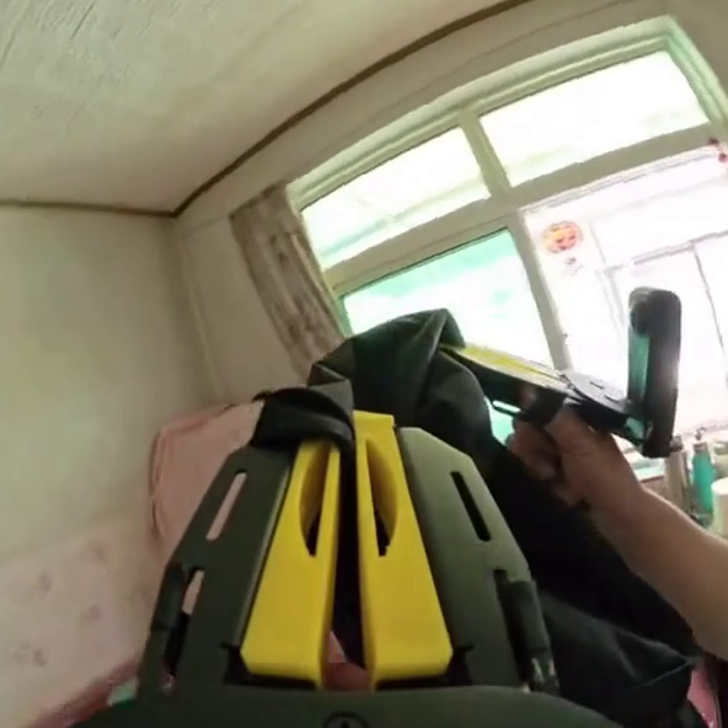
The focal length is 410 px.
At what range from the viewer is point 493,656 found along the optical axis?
0.183 ft

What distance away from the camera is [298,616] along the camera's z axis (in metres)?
0.063

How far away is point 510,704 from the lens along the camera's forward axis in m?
0.043

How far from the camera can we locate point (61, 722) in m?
0.853

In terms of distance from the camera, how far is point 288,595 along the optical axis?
0.219 feet

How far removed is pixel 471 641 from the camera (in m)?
0.058
